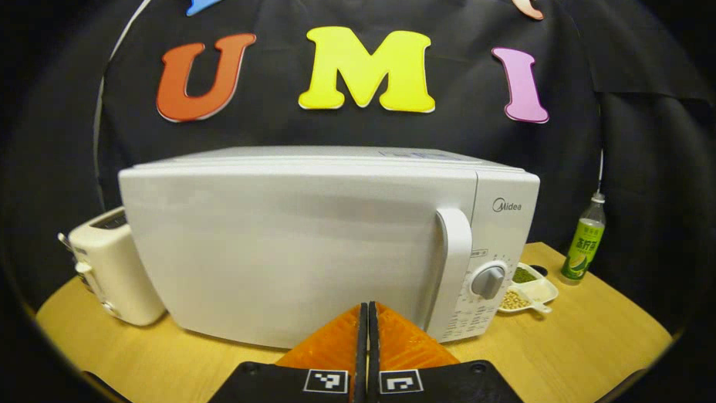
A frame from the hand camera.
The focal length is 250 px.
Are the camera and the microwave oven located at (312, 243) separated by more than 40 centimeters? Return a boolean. false
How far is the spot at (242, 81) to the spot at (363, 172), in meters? 0.566 meters
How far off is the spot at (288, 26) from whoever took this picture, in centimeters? 49.0 centimeters
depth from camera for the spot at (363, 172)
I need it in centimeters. 16.6 centimeters
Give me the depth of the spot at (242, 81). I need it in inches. 20.3 inches
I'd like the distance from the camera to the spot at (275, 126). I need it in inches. 21.9 inches
